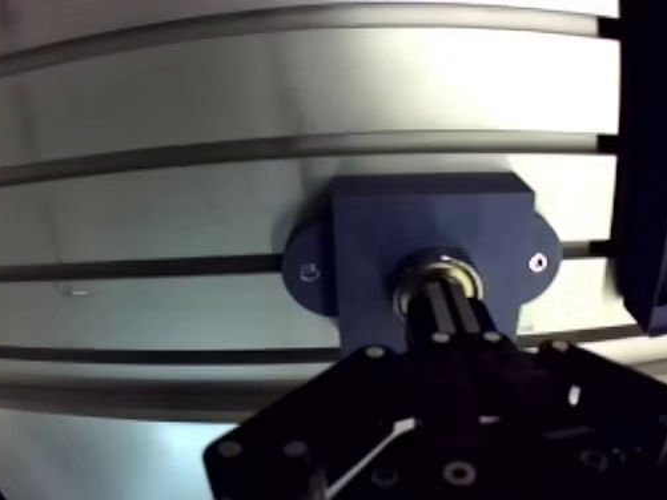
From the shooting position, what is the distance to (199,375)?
0.246 metres

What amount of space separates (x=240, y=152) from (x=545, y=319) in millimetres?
159

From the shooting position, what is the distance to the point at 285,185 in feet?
0.660

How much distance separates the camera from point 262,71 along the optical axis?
0.181m

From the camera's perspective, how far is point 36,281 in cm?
22.3

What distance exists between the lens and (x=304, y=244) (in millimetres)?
202

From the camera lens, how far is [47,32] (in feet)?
0.558

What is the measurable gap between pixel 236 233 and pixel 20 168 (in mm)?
110

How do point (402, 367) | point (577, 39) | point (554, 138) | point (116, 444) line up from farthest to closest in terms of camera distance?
point (116, 444), point (554, 138), point (577, 39), point (402, 367)

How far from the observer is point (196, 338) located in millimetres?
234

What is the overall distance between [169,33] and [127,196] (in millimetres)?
70

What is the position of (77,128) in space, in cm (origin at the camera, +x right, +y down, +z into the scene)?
(-10.6, -5.1, 18.9)

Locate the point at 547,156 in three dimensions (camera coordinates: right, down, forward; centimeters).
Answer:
(8.8, -3.9, 19.5)

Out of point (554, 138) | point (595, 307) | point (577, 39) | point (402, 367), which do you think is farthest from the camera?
point (595, 307)

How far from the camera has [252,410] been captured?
0.246 m

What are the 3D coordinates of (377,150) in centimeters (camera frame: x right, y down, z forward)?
(1.7, -3.9, 20.0)

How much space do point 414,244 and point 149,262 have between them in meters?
0.120

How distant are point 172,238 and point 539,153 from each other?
15.8 centimetres

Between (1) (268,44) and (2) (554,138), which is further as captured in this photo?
(2) (554,138)

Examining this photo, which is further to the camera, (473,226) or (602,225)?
(602,225)

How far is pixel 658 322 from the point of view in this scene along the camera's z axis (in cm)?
19.8

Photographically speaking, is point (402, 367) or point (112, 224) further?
point (112, 224)

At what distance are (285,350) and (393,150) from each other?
0.357 ft
